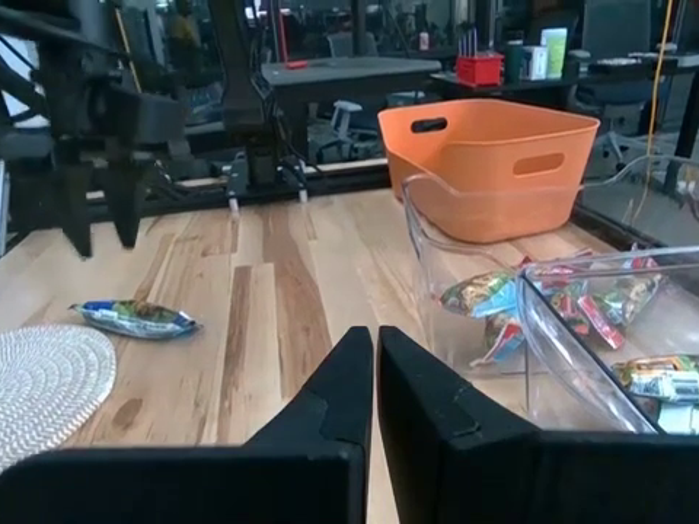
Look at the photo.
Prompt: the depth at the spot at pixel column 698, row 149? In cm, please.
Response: ~331.6cm

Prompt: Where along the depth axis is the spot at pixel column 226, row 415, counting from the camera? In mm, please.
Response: ~320mm

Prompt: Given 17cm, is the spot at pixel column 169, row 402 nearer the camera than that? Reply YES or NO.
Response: NO

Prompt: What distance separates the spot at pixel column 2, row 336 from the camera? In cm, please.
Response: ~41.5cm

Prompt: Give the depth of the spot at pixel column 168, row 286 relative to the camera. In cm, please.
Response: ~50.2cm

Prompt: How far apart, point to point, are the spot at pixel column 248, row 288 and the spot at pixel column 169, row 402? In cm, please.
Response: ~16.6cm

